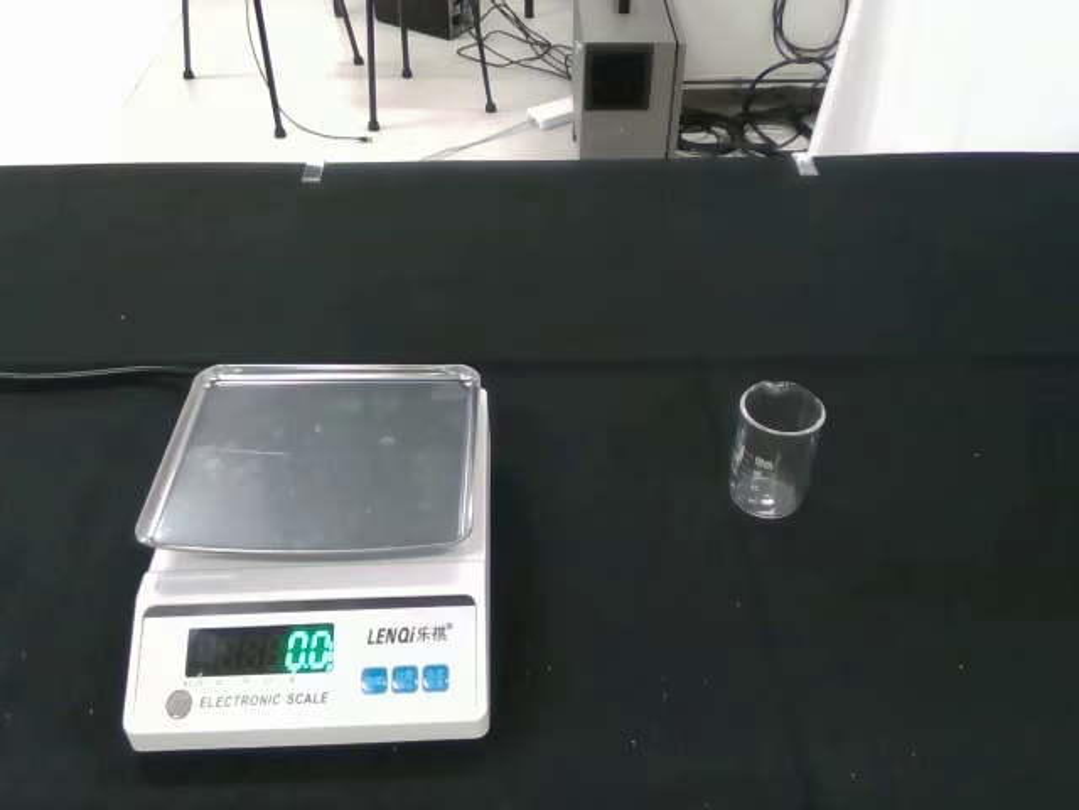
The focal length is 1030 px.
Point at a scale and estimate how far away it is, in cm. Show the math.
Pixel: (314, 574)
Opposite edges: (152, 558), (488, 558)
Apparent size = 488 - 152 = 336 px
Real size ~ 18.6 cm
Depth = focal length * real size / apparent size = 1030 * 18.6 / 336 = 57.0 cm
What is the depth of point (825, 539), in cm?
67.5
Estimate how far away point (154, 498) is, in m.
0.590
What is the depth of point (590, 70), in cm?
213.2
